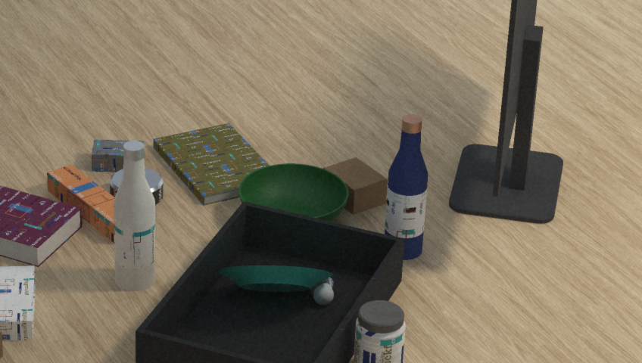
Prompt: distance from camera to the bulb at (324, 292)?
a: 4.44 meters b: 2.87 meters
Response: b

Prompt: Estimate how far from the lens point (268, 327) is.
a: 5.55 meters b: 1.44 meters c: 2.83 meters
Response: c

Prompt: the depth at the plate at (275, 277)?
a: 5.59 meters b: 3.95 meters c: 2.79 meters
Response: c

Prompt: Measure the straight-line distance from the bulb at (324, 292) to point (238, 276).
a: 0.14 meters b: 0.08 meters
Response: a

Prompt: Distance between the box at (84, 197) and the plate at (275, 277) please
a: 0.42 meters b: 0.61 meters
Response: a

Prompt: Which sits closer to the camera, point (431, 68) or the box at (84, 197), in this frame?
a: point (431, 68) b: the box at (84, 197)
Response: b

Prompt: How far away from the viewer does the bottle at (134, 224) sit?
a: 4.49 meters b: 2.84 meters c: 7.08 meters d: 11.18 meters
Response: b

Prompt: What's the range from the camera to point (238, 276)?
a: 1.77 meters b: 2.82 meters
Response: b

